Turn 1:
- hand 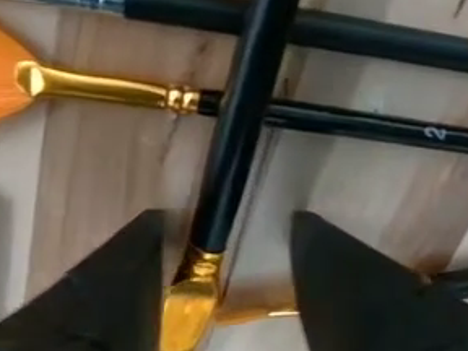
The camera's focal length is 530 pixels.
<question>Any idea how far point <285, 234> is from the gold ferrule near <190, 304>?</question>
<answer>2.4 cm</answer>
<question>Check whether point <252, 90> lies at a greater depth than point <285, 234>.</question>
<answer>no</answer>
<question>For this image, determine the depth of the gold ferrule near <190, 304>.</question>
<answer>10.8 cm</answer>
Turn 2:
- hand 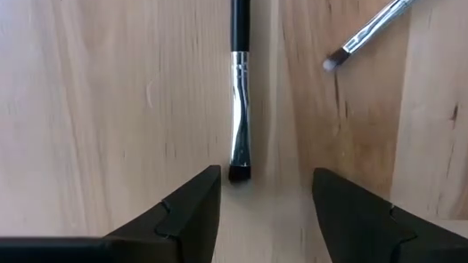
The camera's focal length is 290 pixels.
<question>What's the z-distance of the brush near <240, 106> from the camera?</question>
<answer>10.3 cm</answer>
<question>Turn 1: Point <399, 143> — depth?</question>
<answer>10.0 cm</answer>
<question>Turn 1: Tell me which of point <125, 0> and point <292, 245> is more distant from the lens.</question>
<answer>point <292, 245></answer>
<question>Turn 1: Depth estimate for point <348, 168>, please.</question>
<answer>10.5 cm</answer>
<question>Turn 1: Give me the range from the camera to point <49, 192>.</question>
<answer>10.4 cm</answer>
